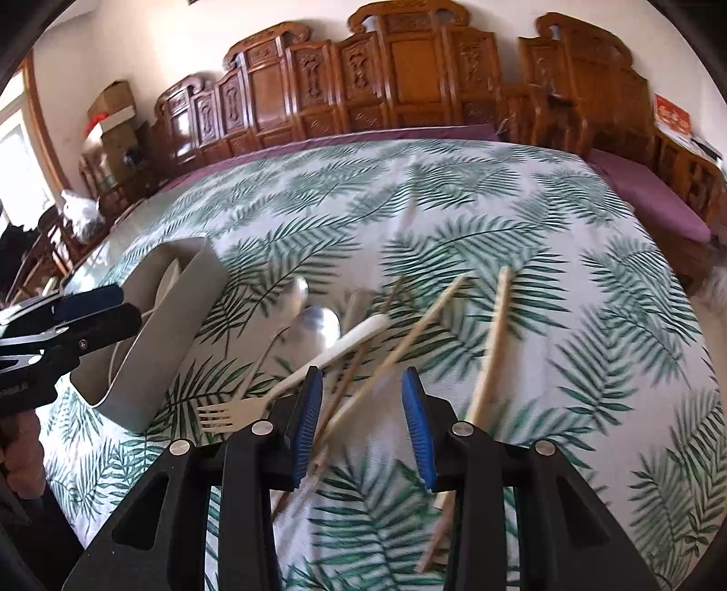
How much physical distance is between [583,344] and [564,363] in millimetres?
26

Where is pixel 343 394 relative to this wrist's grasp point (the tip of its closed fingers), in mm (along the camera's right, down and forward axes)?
(-13, 20, 47)

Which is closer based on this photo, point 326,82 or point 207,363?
point 207,363

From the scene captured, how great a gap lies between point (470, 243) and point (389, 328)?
125 millimetres

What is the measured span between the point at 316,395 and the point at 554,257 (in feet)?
0.81

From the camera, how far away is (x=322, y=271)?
0.26 meters

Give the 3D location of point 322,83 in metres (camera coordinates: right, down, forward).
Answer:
(-0.176, -0.996, 0.950)

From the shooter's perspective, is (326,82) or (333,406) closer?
(333,406)

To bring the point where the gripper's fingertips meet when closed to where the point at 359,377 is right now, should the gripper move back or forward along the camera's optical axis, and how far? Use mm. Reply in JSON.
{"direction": "forward", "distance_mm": 54}

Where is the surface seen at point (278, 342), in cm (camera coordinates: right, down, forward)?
(-6.6, 2.8, 21.4)

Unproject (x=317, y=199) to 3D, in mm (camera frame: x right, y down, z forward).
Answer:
(-62, -151, 371)

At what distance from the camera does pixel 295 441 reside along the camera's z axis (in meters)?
0.07

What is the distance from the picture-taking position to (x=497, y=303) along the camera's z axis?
0.20m

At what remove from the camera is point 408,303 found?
21.7 cm

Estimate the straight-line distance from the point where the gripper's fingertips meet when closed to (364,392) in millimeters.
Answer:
49

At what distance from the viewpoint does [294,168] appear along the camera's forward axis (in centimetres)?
49.5

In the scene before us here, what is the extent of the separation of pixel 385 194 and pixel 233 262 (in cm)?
20.9

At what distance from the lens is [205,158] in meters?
1.31

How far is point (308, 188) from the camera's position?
40.5cm

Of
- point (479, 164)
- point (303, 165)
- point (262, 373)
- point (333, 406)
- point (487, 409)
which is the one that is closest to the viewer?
point (487, 409)

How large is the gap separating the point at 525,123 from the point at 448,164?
16.70 inches

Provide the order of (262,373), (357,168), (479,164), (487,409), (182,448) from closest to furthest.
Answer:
1. (182,448)
2. (487,409)
3. (262,373)
4. (479,164)
5. (357,168)

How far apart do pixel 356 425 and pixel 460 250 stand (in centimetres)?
17.9

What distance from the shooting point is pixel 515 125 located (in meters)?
0.63

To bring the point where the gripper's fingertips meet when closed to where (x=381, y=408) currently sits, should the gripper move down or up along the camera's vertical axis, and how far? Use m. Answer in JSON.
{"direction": "down", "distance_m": 0.026}

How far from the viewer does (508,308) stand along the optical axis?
196mm

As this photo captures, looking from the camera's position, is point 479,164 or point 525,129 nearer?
point 479,164
